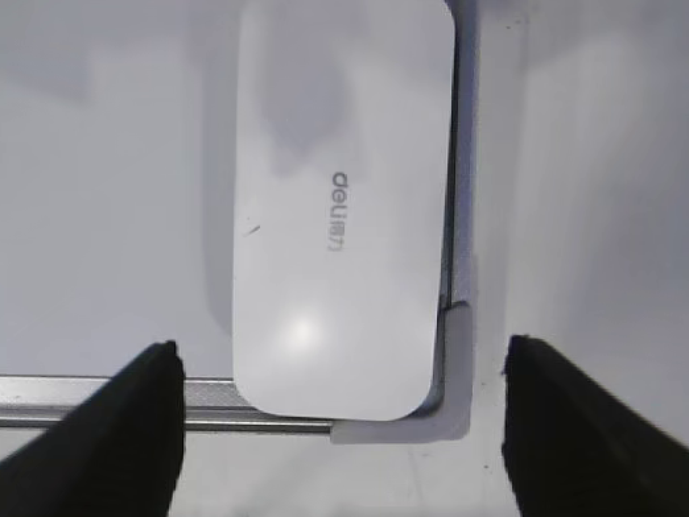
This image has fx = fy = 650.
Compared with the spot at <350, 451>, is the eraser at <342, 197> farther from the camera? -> no
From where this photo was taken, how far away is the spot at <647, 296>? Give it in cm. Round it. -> 23cm
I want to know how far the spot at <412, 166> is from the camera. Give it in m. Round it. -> 0.18m
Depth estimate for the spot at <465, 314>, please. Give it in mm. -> 216mm
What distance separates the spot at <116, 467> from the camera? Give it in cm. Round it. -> 9cm
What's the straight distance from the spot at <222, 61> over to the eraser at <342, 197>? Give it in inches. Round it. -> 3in
